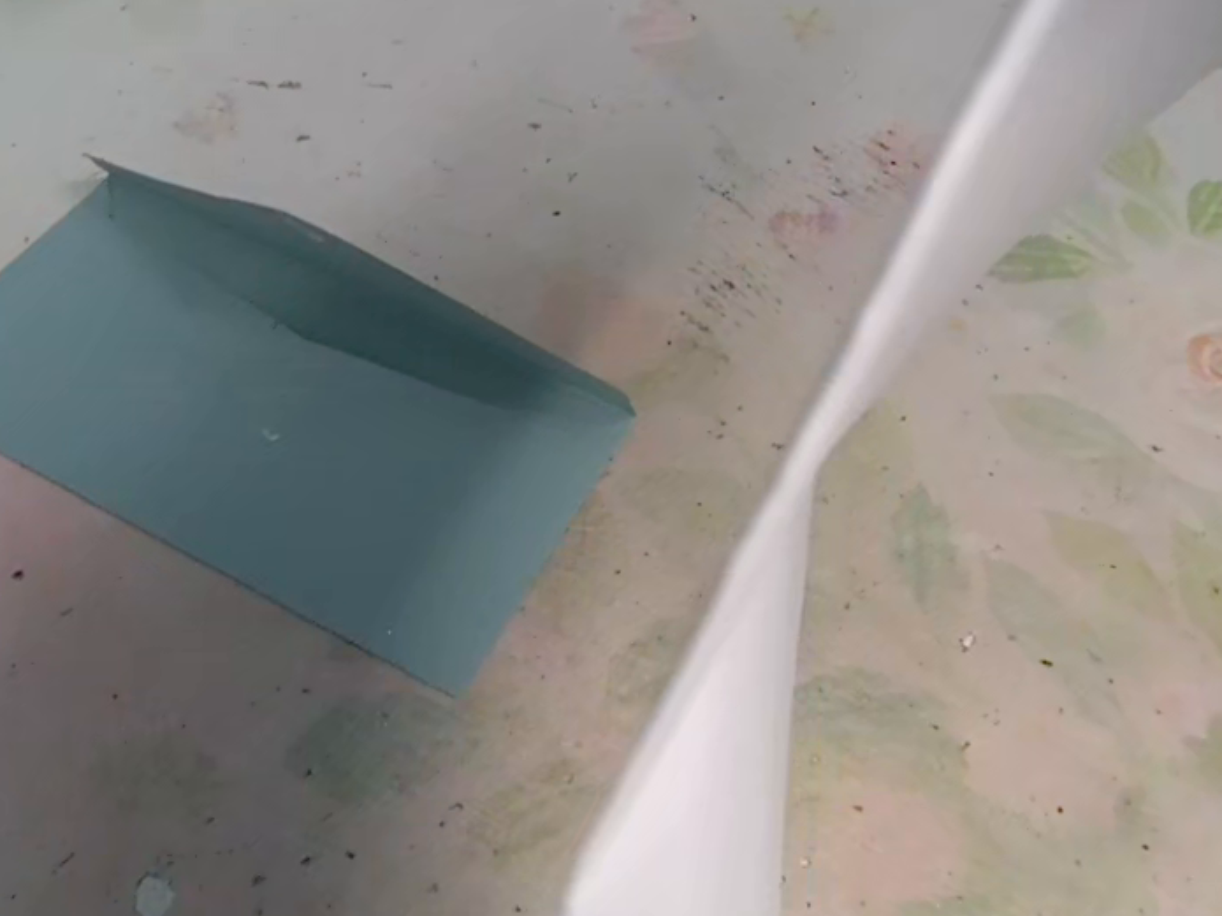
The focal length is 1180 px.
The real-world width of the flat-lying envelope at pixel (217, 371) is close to 4.3 in.
